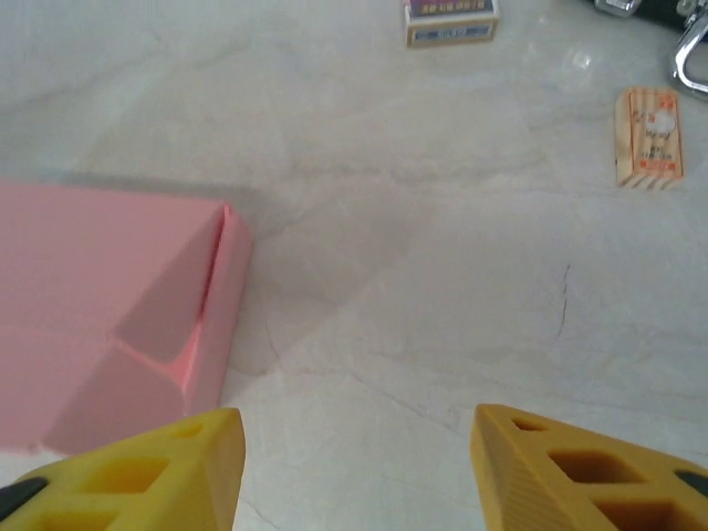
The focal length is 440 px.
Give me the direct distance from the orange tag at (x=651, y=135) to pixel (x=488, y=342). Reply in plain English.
Looks like 6.0 inches.
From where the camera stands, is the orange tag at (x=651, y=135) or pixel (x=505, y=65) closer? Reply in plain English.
The orange tag at (x=651, y=135) is in front.
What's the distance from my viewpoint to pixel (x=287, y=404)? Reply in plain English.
About 9.0 inches.
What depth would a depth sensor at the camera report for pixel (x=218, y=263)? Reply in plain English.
Close to 8.4 inches.
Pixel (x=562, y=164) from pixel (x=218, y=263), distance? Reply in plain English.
Estimated: 8.2 inches.
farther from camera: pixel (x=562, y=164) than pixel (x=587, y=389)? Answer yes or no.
yes
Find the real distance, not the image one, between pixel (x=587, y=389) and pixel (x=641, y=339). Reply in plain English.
Best guess: 1.6 inches.
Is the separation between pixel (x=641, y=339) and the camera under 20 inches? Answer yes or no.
yes
